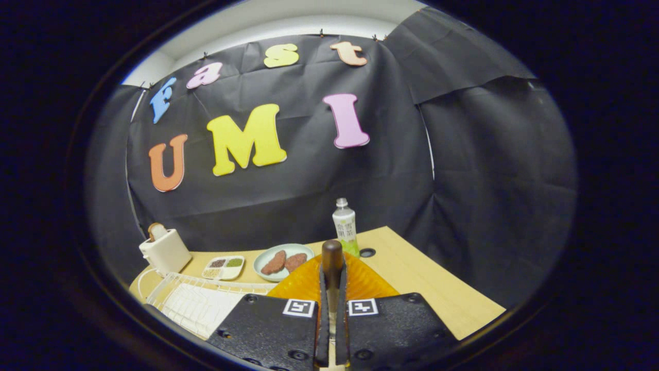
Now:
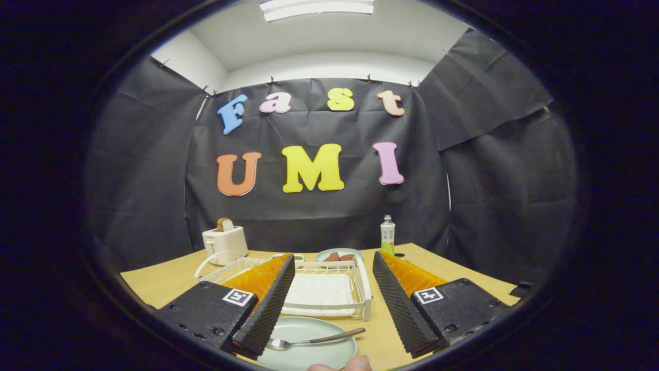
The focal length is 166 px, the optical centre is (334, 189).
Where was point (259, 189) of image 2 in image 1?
[191, 178]
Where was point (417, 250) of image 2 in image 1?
[390, 238]
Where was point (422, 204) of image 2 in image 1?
[397, 172]
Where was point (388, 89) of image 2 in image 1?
[345, 41]
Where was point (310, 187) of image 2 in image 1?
[243, 164]
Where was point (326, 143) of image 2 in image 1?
[259, 105]
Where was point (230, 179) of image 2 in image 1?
[162, 172]
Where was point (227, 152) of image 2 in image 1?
[157, 142]
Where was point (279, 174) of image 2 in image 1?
[208, 155]
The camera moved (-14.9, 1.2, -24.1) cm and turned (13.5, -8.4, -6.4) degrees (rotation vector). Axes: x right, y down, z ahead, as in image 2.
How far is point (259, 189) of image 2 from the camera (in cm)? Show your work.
Match in image 1: (191, 178)
Lens distortion: too large to triangulate
Estimated depth ≈ 88.7 cm
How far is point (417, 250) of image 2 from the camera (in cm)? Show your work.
Match in image 1: (390, 238)
Lens distortion: too large to triangulate
Estimated depth ≈ 64.9 cm
